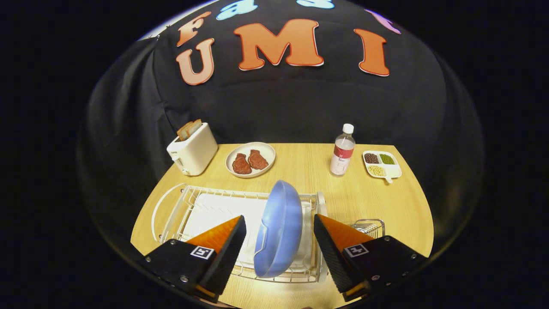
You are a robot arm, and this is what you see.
Q: Can you tell how far the white toaster located at 192,149 is from the camera?
(A) 82 cm (B) 43 cm
A: (B) 43 cm
Q: Estimate the camera's range to the point at 349,215.
(A) 31 cm (B) 62 cm
A: (A) 31 cm
Q: What distance is the point at 227,125 from the camera at?
(A) 132 cm (B) 66 cm (C) 33 cm (D) 265 cm
A: (B) 66 cm
